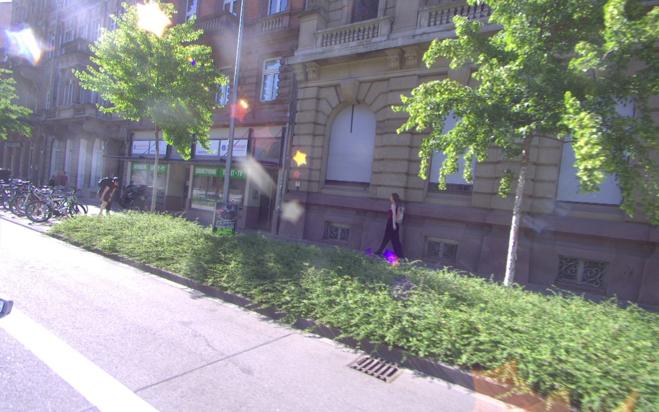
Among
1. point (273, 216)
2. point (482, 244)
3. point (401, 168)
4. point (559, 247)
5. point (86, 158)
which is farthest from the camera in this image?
point (86, 158)

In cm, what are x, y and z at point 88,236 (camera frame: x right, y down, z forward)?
(-575, 49, 803)

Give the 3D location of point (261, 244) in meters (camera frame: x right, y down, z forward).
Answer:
(-1.56, 0.64, 7.51)

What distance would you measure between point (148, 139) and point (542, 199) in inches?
738

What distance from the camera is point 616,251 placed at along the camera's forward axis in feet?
25.8

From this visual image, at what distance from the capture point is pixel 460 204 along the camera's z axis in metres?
9.83

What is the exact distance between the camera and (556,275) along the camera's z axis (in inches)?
332

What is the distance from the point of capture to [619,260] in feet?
25.4

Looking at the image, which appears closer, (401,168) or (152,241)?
(152,241)

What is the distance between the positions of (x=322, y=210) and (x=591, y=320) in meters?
9.03

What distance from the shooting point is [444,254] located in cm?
1003

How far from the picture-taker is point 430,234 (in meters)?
10.1

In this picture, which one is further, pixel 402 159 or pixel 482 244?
pixel 402 159

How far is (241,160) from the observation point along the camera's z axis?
14508 mm

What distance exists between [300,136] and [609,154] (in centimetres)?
1037

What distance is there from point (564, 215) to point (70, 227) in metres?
12.5

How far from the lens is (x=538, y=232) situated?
875 centimetres

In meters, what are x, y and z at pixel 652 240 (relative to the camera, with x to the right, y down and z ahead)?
(6.98, 0.54, 7.36)

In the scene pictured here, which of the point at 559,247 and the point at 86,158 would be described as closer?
the point at 559,247

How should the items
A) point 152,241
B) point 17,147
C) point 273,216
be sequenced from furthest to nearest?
point 17,147
point 273,216
point 152,241

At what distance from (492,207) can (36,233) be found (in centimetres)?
1240

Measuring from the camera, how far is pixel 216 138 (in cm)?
1558

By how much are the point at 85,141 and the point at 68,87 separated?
3.37 meters
